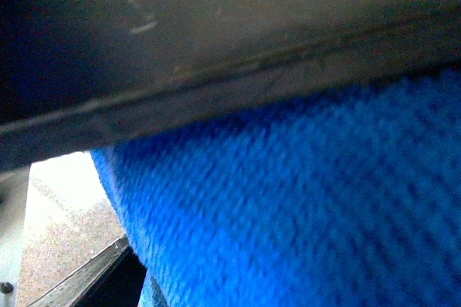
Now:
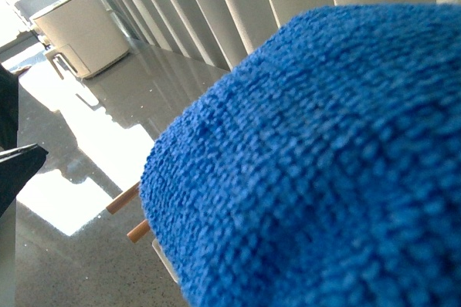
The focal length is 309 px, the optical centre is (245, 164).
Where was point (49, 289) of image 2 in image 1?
[54, 258]
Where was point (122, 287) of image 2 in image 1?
hidden
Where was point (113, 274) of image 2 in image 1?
hidden
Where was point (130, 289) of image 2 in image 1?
hidden
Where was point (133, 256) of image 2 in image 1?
hidden
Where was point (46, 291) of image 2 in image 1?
[51, 260]
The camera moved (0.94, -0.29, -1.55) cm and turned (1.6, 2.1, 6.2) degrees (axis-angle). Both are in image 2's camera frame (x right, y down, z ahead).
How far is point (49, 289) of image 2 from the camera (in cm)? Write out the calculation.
Match in image 1: (54, 258)
Lens distortion: small
Corrected for the turn = (54, 258) rotated by (-1.6, -2.1, -6.2) degrees = (48, 291)
Shift in y = 291 - 289 = 2 px, too small to triangulate
Depth by eye ~ 52.8 cm
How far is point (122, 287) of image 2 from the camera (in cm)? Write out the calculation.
Match in image 1: hidden, so can't triangulate
Depth by eye ~ 47.3 cm
